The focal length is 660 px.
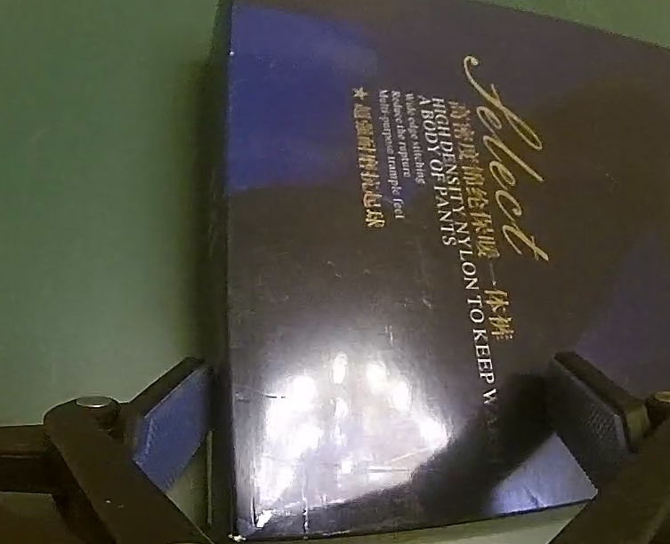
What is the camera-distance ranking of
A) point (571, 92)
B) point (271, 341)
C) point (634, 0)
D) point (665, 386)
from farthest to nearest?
point (634, 0)
point (571, 92)
point (665, 386)
point (271, 341)

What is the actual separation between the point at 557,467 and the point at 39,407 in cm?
13.6

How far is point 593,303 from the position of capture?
173 millimetres

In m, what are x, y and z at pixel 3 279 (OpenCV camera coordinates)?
(-0.098, 0.004, 0.180)

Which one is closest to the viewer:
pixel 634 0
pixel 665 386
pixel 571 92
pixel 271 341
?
pixel 271 341

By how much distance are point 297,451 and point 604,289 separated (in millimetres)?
98

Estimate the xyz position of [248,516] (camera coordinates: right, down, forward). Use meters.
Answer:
(-0.018, 0.049, 0.126)

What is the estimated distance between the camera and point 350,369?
14.6 centimetres

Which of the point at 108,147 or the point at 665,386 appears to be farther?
the point at 108,147

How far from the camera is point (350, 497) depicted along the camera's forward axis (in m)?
0.134

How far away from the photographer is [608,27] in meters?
0.312

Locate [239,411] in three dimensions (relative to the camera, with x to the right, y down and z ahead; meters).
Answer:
(-0.020, 0.029, 0.136)

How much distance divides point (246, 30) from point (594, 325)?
0.414ft

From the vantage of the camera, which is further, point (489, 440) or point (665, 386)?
point (665, 386)

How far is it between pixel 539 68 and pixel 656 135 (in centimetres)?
4.9

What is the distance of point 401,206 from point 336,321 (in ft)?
0.120

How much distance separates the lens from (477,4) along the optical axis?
20.8 cm

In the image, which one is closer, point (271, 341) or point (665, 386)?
point (271, 341)

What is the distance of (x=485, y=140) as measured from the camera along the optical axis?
184 millimetres

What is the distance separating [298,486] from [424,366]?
0.041 m

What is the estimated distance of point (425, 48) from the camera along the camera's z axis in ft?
0.630

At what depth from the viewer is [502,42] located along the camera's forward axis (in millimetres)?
203

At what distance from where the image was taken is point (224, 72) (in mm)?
175
